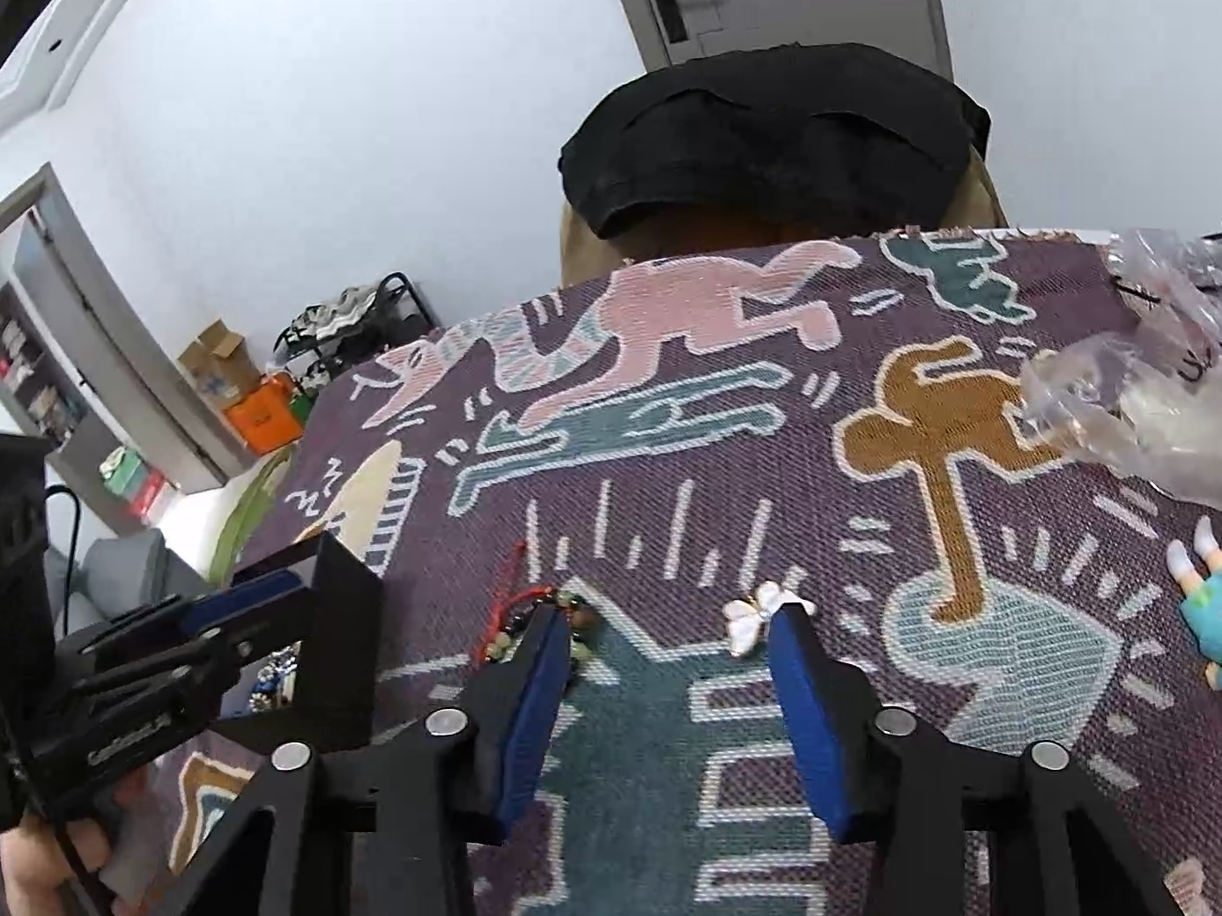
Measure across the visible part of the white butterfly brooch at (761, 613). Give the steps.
Actual size ~ 3.5 cm
Endpoints: (727, 634), (794, 594)
Apparent size = sqrt((794 - 727)**2 + (634 - 594)**2) = 78 px
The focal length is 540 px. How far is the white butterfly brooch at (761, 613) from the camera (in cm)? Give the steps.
Distance from the camera = focal length * actual size / apparent size = 540 * 3.5 / 78 = 24.2 cm
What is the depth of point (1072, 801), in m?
0.052
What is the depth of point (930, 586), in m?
0.219
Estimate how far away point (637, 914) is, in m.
0.161
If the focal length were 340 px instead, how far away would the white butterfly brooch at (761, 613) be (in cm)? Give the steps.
Distance from the camera = focal length * actual size / apparent size = 340 * 3.5 / 78 = 15.3 cm
